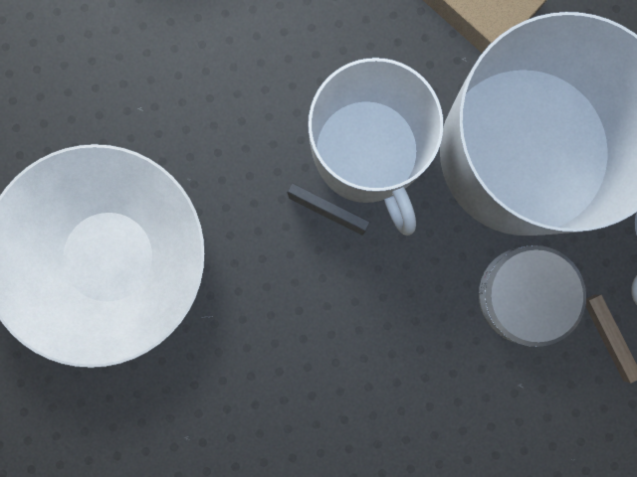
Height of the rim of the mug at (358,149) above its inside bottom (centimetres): 10.7
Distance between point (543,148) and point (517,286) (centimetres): 13.2
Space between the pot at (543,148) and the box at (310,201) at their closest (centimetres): 7.8
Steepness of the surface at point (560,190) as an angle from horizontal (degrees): 0
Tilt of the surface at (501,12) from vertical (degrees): 90
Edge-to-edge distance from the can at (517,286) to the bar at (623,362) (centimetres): 0.8
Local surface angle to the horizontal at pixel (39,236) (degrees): 40
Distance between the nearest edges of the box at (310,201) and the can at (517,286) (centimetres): 11.0
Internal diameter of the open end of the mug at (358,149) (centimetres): 9.6
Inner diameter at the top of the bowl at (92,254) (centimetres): 17.9
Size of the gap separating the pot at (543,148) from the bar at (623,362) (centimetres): 6.4
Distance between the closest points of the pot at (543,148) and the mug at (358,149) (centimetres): 1.1
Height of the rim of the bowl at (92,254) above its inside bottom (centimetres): 4.3
